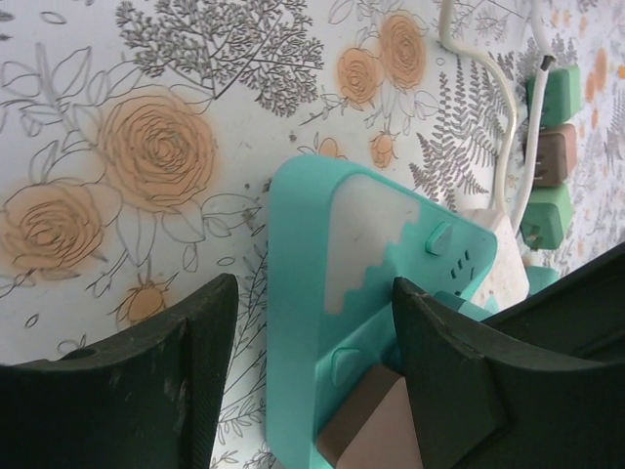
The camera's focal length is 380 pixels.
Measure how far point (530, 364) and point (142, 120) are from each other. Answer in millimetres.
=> 128 millimeters
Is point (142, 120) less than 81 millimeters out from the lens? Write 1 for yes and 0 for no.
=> 0
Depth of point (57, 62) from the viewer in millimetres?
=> 111 millimeters
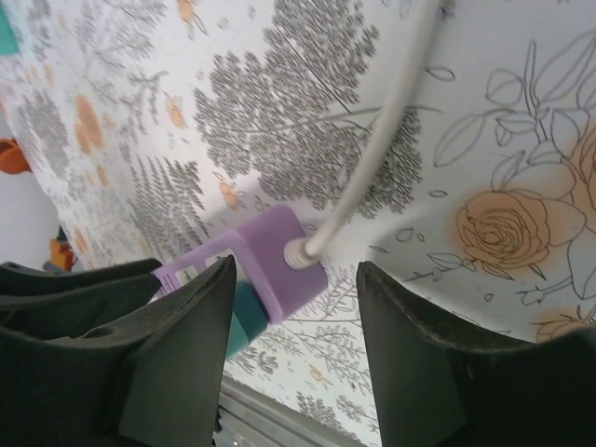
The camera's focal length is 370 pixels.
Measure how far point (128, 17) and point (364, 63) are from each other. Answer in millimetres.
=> 162 millimeters
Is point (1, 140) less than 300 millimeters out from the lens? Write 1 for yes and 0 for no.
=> 0
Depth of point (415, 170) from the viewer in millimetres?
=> 123 millimeters
